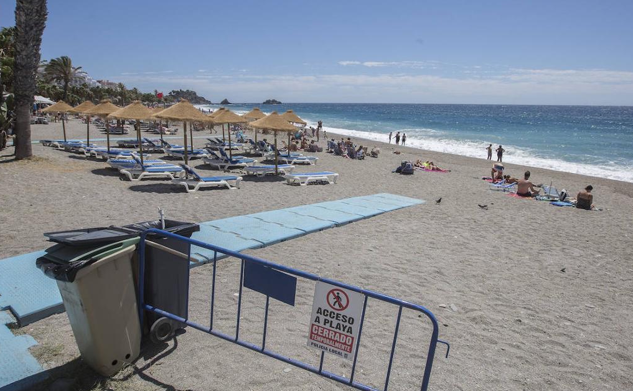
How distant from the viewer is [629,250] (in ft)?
26.8

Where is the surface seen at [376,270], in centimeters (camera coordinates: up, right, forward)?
(-116, 93, 595)

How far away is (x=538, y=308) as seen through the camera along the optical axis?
5.19 metres

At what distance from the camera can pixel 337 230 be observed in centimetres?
794

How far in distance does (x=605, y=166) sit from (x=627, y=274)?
74.6 ft

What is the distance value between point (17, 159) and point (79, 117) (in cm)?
4493

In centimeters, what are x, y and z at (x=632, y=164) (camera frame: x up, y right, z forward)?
(212, 2170, 2542)

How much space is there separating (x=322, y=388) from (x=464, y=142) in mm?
39825

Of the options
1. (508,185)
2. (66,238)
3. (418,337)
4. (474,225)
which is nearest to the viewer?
(66,238)

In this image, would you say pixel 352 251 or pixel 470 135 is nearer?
pixel 352 251

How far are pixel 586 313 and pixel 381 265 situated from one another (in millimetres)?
2866

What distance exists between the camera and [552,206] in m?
12.1

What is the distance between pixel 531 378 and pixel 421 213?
648 centimetres

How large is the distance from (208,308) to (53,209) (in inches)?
223

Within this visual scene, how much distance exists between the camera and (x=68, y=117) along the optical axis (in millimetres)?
48951

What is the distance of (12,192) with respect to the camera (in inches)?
361

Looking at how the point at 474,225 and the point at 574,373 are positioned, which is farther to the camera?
the point at 474,225

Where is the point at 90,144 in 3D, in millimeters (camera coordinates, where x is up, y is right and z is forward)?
(2522, -11108, 19416)

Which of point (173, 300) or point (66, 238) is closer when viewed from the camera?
point (66, 238)

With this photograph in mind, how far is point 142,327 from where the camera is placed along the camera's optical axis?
138 inches

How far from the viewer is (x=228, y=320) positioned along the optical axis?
13.6 feet

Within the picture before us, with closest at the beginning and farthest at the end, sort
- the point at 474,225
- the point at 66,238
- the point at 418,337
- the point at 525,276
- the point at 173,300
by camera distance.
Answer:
the point at 66,238
the point at 173,300
the point at 418,337
the point at 525,276
the point at 474,225

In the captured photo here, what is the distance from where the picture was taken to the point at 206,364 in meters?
3.45
